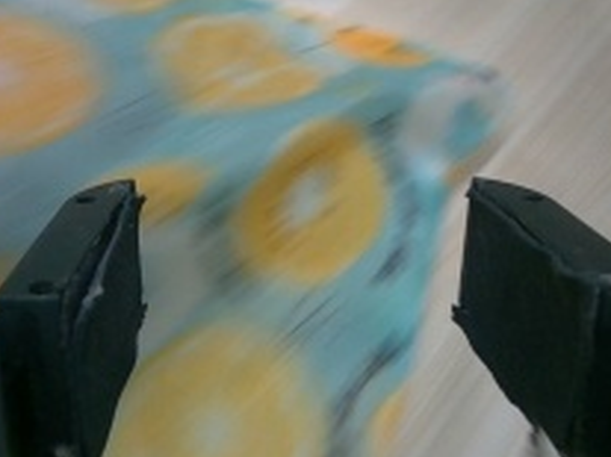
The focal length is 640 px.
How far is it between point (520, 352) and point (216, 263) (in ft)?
0.377

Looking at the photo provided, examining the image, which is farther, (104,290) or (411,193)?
(411,193)

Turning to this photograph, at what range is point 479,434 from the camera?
7.96 inches

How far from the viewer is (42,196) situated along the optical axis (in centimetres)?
18.4

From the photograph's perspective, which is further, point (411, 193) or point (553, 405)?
point (411, 193)

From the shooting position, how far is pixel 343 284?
0.657ft

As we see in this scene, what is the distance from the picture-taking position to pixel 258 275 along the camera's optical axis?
19.4 cm

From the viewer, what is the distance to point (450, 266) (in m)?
0.216

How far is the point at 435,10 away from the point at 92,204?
193mm

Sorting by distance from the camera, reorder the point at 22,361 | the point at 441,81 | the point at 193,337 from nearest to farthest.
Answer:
the point at 22,361
the point at 193,337
the point at 441,81

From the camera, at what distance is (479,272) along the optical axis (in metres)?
0.104

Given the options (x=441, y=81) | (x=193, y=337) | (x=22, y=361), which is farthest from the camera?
(x=441, y=81)

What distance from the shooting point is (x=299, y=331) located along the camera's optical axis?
7.63 inches

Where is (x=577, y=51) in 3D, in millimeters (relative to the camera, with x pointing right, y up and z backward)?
(105, 69, -254)

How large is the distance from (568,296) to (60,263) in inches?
2.39

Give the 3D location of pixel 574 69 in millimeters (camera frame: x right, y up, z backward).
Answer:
(103, 62, -251)

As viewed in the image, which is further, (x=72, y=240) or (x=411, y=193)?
(x=411, y=193)

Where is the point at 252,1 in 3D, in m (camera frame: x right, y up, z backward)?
(-0.020, 0.084, -0.229)

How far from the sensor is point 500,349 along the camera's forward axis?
9.8 cm

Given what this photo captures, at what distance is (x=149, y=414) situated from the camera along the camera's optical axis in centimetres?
17.7

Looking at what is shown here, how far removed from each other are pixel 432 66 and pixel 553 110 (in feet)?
0.163
